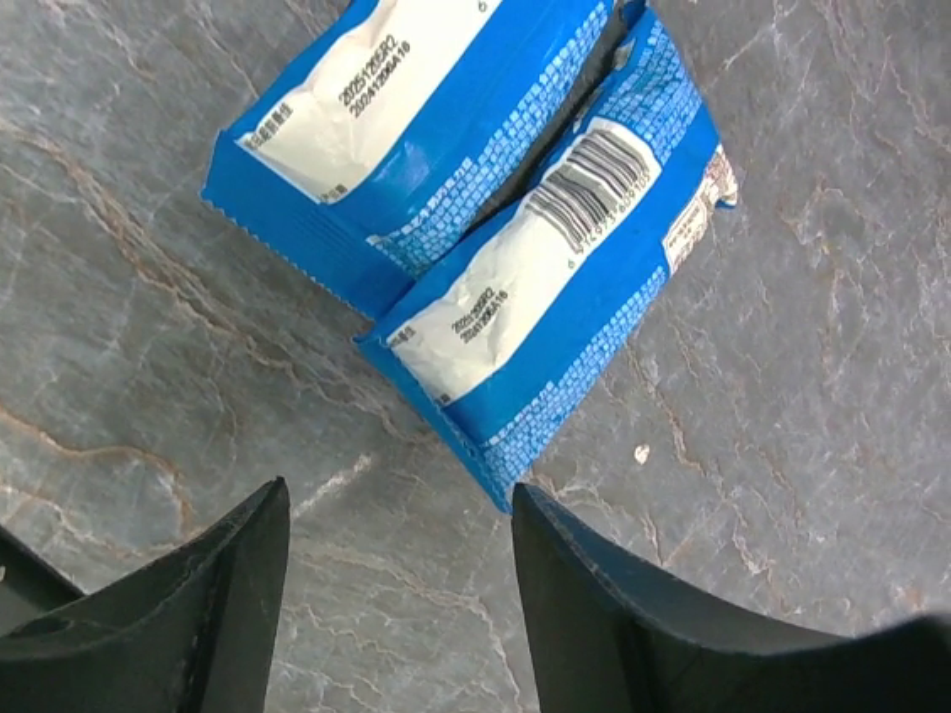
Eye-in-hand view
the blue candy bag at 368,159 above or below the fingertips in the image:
above
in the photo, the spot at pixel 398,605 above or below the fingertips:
below
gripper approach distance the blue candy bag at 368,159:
4.0 centimeters
